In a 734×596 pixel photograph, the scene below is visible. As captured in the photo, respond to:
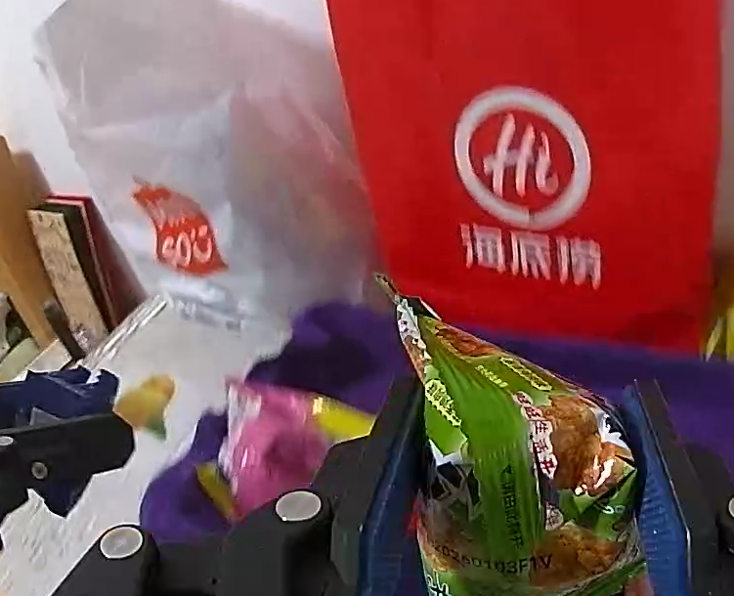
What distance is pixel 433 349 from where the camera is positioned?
115 mm

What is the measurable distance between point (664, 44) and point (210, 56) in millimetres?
295

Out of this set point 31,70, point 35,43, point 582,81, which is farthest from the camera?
point 31,70

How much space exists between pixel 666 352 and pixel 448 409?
288mm

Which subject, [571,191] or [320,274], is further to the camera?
[320,274]

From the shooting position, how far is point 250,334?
515 mm

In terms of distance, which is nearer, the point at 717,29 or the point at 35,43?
the point at 717,29

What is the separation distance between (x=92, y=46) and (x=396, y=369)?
0.313 meters

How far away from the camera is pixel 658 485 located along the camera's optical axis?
3.20 inches

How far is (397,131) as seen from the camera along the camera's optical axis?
36.4 centimetres

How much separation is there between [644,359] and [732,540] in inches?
11.88

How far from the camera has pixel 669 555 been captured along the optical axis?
71 millimetres

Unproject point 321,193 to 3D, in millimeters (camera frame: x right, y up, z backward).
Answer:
(-36, 77, -450)

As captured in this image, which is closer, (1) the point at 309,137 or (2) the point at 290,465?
(2) the point at 290,465

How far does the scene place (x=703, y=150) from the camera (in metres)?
0.263

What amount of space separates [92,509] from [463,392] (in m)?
0.388

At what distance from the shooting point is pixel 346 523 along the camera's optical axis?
0.262 ft

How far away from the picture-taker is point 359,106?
36.7 centimetres

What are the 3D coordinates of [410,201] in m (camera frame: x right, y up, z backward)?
(0.028, 0.063, -0.394)

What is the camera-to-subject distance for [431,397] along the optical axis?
4.19 inches

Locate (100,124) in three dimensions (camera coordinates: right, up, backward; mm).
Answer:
(-199, 116, -394)

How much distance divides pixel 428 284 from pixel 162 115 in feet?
0.739

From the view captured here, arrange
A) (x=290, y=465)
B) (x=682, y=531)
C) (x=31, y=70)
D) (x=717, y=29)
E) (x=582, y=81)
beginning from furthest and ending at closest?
1. (x=31, y=70)
2. (x=290, y=465)
3. (x=582, y=81)
4. (x=717, y=29)
5. (x=682, y=531)
